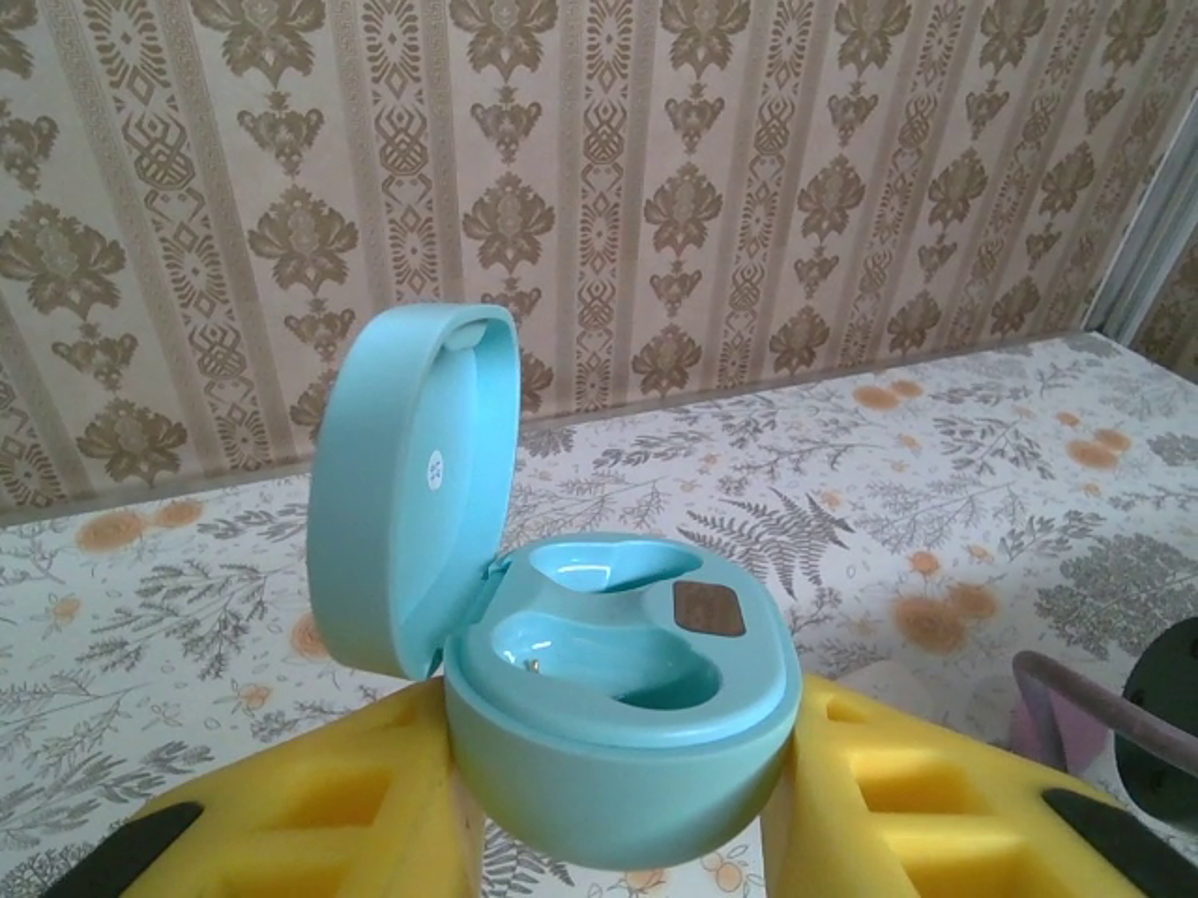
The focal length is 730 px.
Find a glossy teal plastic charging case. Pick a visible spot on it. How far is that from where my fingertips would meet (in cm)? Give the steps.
Where the fingertips would meet: at (619, 716), depth ~ 9.4 cm
Glossy teal plastic charging case: at (626, 681), depth ~ 8.3 cm
Forward = object depth - fingertip depth = 8.3 - 9.4 = -1.1 cm
Right of the fingertips ~ 0.1 cm
Down from the fingertips ~ -0.8 cm
Distance = sqrt(forward**2 + right**2 + down**2) = sqrt((-1.1)**2 + 0.1**2 + (-0.8)**2) = 1.4 cm
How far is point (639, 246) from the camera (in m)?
0.58
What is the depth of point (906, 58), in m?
0.57
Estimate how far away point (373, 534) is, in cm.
6.3
